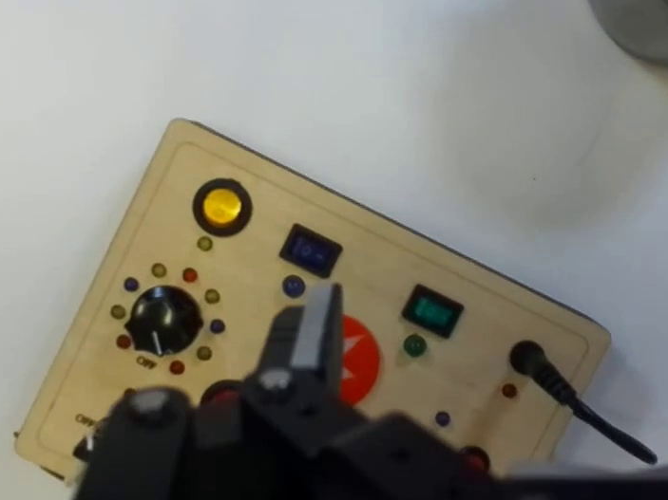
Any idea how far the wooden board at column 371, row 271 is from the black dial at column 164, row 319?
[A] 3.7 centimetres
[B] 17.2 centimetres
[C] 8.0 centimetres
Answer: [C] 8.0 centimetres
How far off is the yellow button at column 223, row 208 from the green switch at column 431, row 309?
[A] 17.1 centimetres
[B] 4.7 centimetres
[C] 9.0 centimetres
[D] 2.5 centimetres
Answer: [C] 9.0 centimetres
